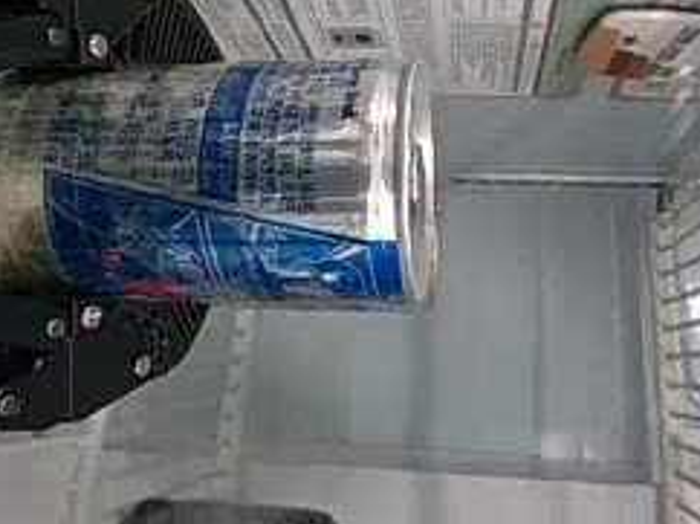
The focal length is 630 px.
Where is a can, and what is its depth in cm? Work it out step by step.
Pixel: (203, 183)
Edge pixels: (169, 68), (169, 296)
Size in the image = 296 - 68 = 228 px
Real size ≈ 5.0 cm
Distance from the camera = focal length * real size / size in the image = 630 * 5.0 / 228 = 13.8 cm
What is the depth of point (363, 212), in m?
0.123
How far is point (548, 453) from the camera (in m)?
0.409
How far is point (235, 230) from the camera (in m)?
0.127
